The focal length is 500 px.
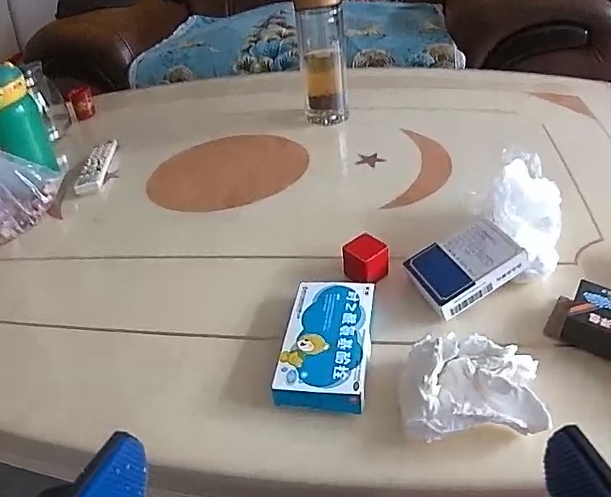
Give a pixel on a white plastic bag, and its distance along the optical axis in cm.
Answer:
(527, 204), 40.1 cm

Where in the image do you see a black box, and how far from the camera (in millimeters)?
(607, 322), 313 millimeters

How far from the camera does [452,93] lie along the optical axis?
0.755m

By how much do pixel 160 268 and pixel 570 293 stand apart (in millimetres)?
380

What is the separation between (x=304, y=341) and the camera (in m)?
0.346

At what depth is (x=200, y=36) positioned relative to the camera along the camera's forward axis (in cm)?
143.0

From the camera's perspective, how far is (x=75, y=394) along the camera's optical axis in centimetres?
35.8

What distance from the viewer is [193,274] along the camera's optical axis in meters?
0.457

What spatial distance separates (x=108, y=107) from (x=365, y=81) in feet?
1.663

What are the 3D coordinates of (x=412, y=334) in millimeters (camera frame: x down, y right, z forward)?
(65, 81, 367)

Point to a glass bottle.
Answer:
(323, 55)

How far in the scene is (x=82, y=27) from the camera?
1.359 meters

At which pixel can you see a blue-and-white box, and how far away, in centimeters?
[466, 268], 37.2 centimeters

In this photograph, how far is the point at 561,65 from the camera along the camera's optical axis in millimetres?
1114

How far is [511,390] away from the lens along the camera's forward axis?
275 millimetres

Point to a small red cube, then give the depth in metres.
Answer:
[366,256], 0.401 metres

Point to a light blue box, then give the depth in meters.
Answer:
(326, 346), 0.339 meters

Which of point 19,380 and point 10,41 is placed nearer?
point 19,380

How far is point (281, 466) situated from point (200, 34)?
1.449m

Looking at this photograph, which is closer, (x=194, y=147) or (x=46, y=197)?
(x=46, y=197)

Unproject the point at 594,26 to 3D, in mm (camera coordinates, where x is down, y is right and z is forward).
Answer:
(-600, 723, 1027)

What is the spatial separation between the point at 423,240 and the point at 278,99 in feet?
1.453

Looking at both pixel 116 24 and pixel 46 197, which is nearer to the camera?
pixel 46 197
